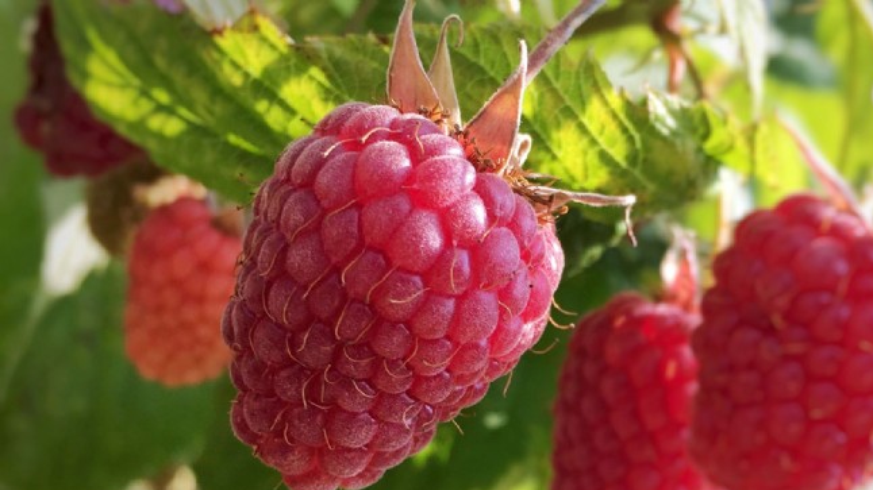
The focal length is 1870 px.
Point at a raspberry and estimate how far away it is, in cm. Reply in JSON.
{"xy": [377, 297], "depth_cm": 11.0}
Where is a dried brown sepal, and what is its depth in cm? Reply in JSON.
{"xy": [500, 120], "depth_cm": 11.4}
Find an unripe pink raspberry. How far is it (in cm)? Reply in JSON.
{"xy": [826, 357], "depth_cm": 14.6}
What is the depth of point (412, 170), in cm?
11.1
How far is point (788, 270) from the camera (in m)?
0.15
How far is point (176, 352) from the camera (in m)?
0.17
